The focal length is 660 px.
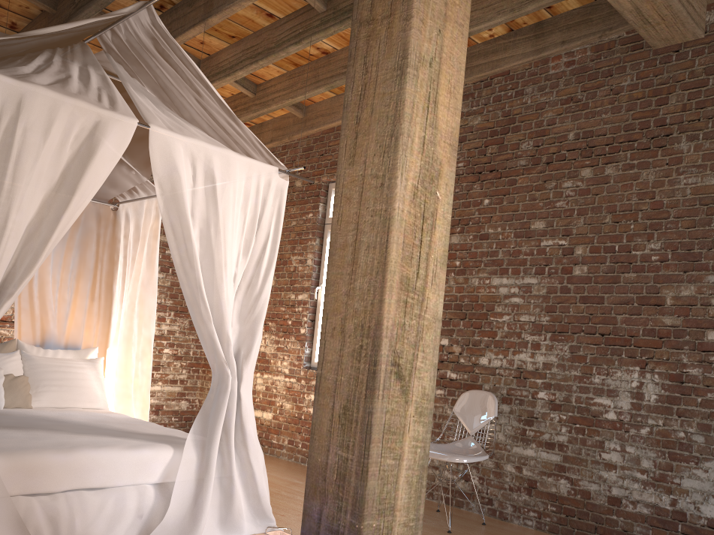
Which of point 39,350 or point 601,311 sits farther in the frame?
point 39,350

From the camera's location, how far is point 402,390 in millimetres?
2045

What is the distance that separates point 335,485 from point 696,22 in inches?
134

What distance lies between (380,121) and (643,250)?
2.64m

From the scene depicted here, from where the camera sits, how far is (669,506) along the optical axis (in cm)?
371

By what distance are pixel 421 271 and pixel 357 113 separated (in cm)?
56

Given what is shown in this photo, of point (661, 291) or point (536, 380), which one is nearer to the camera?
point (661, 291)

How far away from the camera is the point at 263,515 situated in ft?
12.0

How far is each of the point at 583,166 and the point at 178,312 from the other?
462 cm

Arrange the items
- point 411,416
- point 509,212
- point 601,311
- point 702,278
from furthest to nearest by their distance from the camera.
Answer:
point 509,212 > point 601,311 > point 702,278 > point 411,416

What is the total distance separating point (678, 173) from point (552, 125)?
1005 millimetres

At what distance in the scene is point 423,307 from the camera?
2.12 meters

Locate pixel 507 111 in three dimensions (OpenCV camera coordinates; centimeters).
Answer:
(112, -116, 503)

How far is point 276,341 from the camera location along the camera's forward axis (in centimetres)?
658

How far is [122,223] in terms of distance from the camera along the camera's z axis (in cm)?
545

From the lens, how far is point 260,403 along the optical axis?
6615 millimetres

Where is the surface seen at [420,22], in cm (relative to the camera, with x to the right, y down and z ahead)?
(19, -76, 213)

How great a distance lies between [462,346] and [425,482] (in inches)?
115

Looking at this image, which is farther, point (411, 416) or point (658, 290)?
point (658, 290)

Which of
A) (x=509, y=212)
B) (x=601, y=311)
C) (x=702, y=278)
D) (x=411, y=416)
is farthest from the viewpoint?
(x=509, y=212)

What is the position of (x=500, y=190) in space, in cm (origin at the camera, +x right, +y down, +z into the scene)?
(107, -57, 496)

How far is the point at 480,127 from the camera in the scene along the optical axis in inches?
204

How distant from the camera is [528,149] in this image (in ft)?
15.9
